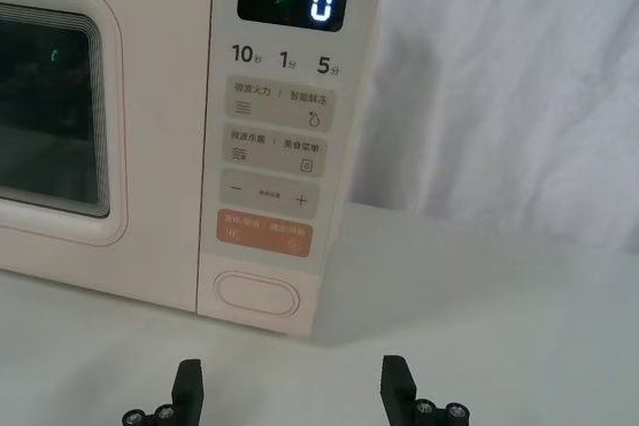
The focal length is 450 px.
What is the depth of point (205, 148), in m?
0.26
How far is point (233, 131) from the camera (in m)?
0.25
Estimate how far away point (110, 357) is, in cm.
29.4
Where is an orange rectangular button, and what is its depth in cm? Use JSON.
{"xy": [241, 229], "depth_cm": 28.0}
